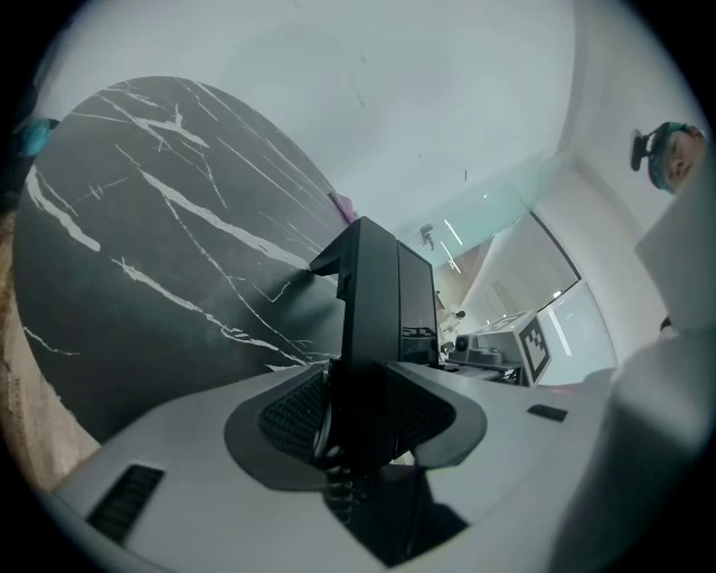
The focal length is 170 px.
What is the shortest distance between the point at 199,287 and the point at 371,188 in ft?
2.78

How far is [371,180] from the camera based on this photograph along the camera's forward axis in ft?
2.38

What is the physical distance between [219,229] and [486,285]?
16.079 feet

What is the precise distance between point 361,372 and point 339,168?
2.494ft

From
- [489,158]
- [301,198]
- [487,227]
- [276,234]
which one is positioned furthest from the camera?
[487,227]

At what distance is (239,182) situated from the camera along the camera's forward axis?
0.15 m

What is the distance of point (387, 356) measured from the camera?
117 millimetres

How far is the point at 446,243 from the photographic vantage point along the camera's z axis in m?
1.36

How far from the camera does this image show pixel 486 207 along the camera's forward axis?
1099mm

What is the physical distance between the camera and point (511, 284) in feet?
9.42

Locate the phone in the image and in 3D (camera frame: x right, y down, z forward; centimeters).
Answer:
[374,301], at (1.3, 1.3, 12.2)

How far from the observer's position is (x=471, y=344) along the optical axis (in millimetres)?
163

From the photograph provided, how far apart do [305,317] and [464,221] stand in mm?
1471

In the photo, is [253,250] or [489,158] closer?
[253,250]

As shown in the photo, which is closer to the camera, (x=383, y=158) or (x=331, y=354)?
(x=331, y=354)

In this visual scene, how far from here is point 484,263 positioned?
273.3 cm

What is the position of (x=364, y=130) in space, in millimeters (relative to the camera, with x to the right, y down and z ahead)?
(29, -589, 518)

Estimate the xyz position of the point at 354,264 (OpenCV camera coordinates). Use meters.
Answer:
(-0.002, -0.014, 0.123)
